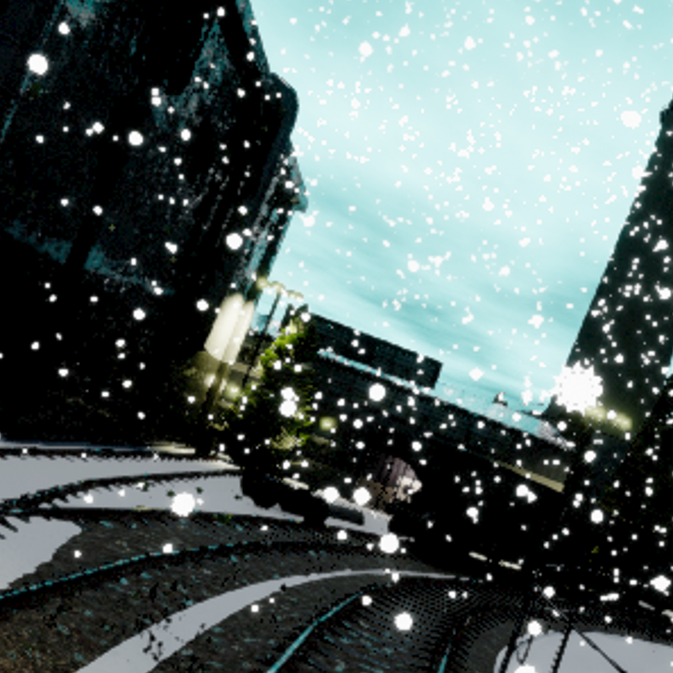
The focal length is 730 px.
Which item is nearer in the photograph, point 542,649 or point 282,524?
point 542,649

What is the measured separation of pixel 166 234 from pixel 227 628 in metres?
20.4

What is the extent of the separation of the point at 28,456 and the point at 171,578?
27.4 feet

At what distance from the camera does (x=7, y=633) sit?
759 cm

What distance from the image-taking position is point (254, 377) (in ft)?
149

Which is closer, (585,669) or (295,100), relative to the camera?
(585,669)

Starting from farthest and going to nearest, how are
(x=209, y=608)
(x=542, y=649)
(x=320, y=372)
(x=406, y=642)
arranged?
1. (x=320, y=372)
2. (x=542, y=649)
3. (x=406, y=642)
4. (x=209, y=608)

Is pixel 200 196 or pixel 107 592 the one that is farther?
pixel 200 196

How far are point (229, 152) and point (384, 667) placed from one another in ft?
83.3

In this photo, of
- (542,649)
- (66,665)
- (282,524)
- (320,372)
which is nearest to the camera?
(66,665)

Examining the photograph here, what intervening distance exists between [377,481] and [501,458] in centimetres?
811

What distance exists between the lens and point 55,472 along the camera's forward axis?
58.1 feet

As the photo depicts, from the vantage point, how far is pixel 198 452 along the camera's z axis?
35310 mm

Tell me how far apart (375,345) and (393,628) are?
35.1 meters

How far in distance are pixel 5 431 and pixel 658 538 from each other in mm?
29568

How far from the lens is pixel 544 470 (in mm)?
43035

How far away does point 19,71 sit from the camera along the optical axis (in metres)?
14.6

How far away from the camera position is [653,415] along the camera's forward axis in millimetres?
51475

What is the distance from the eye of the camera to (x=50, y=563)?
1053 cm

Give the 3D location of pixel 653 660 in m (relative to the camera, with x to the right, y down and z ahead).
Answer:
(10.76, 11.03, 22.34)

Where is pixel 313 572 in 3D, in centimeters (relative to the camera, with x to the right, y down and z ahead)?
(-48, 574, 1710)

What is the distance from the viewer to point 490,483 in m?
27.1

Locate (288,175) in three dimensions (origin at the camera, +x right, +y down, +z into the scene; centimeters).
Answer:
(-216, -800, 3919)
